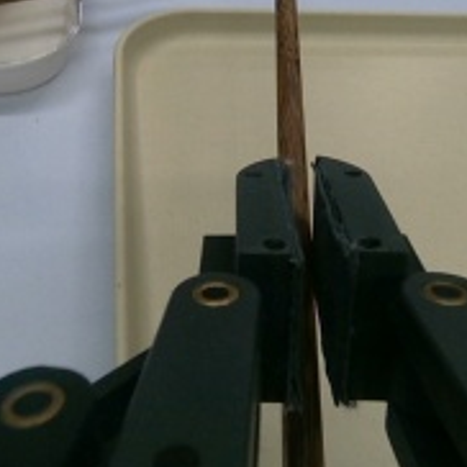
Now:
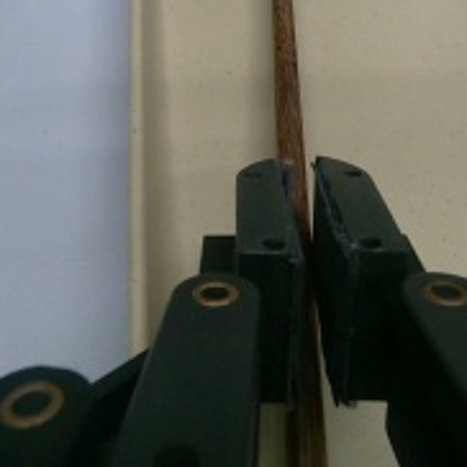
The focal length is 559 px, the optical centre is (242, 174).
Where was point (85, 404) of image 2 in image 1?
on the gripper
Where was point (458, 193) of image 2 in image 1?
hidden
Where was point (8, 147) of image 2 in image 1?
[5, 297]
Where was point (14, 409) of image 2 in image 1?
on the gripper
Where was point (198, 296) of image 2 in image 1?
on the gripper
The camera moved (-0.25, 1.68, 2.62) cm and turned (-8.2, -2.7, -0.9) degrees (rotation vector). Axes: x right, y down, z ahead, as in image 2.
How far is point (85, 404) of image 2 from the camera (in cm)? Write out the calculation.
Match in image 1: it moves with the camera, so can't triangulate
Estimated depth ~ 5.5 cm
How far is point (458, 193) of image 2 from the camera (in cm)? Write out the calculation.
Match in image 1: hidden, so can't triangulate
Estimated depth ~ 13.1 cm
